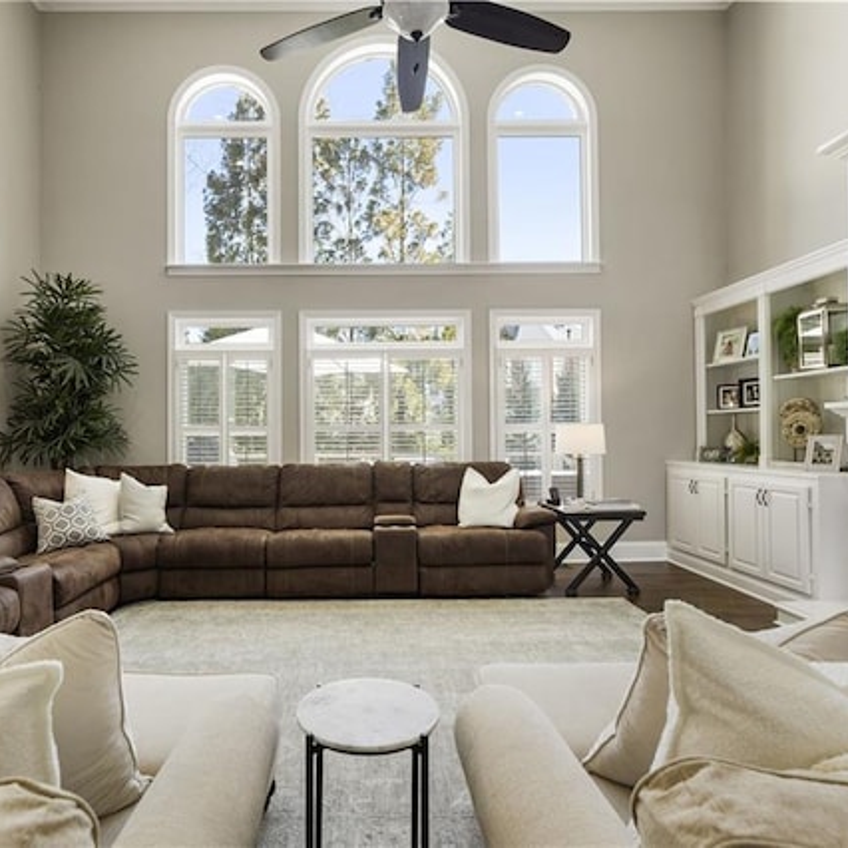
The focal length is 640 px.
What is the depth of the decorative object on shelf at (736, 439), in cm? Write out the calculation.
Opposite edges: (738, 424), (728, 454)
Real size ≈ 27.4 cm
Apparent size = √((738 − 728)² + (454 − 424)²) = 32 px
Depth = focal length × real size / apparent size = 640 × 27.4 / 32 = 548.0 cm
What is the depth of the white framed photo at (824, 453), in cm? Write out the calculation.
Opposite edges: (805, 453), (844, 453)
Real size ≈ 27.7 cm
Apparent size = 844 − 805 = 39 px
Depth = focal length × real size / apparent size = 640 × 27.7 / 39 = 454.6 cm
